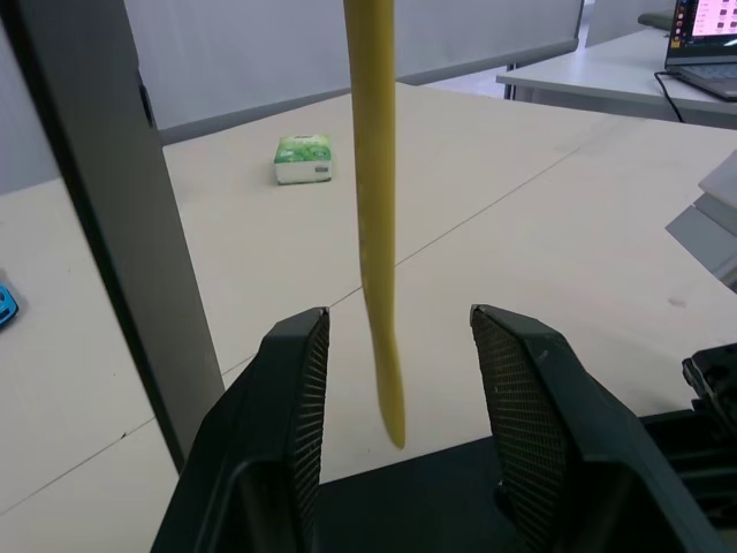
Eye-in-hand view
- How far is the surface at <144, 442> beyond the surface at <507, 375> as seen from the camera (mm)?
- approximately 133 mm
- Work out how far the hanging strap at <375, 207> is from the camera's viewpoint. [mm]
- approximately 87 mm
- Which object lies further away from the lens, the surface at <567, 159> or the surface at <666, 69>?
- the surface at <666, 69>
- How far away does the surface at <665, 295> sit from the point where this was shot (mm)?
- approximately 287 mm
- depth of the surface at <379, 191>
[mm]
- approximately 85 mm
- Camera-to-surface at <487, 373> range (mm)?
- approximately 93 mm
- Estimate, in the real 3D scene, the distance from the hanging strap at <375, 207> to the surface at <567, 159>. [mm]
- approximately 466 mm
